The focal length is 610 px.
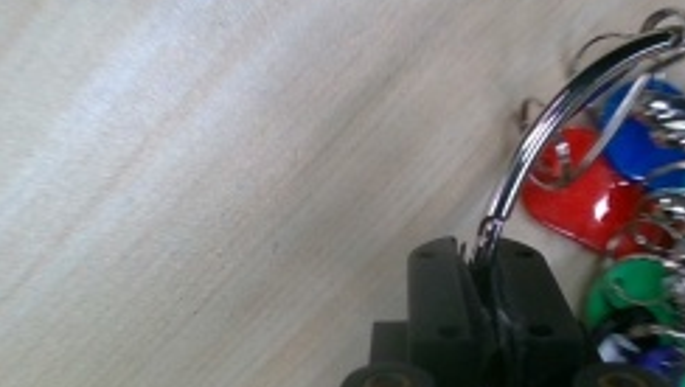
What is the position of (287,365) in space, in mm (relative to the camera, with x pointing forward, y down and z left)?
(127, 36, 11)

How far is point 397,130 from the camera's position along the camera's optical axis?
123mm

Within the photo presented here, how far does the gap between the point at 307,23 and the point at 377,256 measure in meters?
0.047

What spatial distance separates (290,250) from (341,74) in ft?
0.119

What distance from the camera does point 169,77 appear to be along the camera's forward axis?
4.67 inches

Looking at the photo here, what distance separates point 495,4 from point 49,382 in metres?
0.115

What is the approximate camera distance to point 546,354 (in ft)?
0.242

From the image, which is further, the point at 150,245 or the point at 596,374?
the point at 150,245

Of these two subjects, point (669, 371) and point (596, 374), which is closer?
point (596, 374)

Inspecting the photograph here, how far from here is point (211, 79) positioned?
0.391ft

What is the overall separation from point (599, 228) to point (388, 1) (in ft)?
0.207

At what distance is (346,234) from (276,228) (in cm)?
1.4

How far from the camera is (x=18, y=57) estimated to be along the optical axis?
0.382 ft

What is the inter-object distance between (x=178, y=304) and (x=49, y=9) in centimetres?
5.8

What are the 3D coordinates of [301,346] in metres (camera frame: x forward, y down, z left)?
(0.127, 0.032, 0.008)

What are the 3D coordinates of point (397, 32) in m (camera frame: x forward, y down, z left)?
(0.121, -0.031, -0.011)

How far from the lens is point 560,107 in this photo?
0.094 meters

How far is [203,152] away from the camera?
12.1cm

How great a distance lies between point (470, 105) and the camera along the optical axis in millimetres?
123

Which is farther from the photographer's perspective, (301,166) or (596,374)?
(301,166)

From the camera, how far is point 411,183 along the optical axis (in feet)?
0.408
